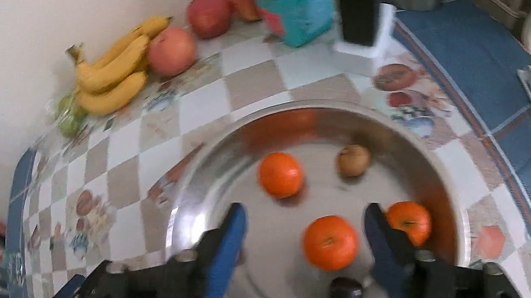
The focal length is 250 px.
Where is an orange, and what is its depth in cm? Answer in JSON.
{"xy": [330, 243], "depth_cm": 15.2}
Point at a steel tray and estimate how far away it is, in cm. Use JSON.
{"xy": [208, 174], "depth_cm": 20.7}
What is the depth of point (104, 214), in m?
0.23
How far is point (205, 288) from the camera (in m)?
0.07
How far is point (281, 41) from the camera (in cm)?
30.7
